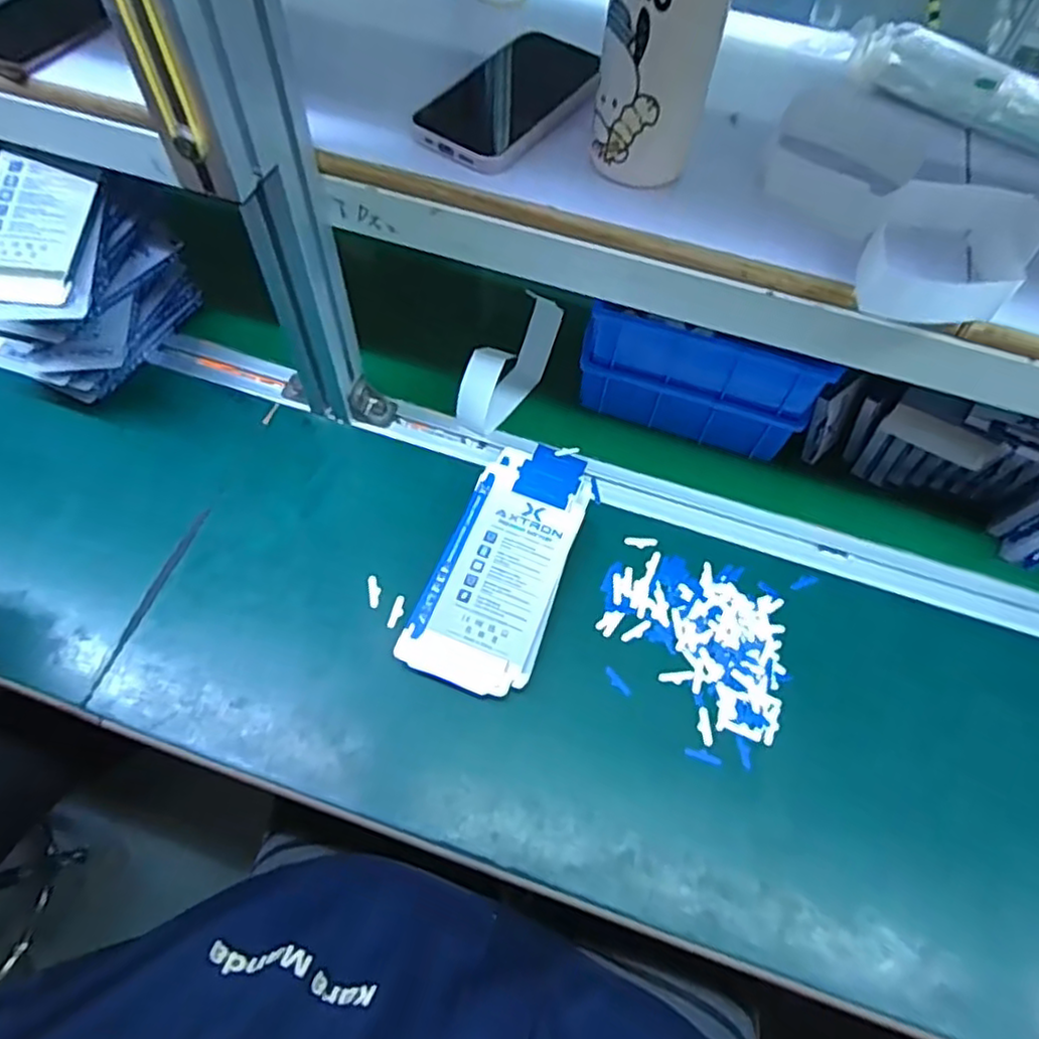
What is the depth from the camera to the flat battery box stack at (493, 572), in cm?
54.6
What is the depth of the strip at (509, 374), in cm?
61.8
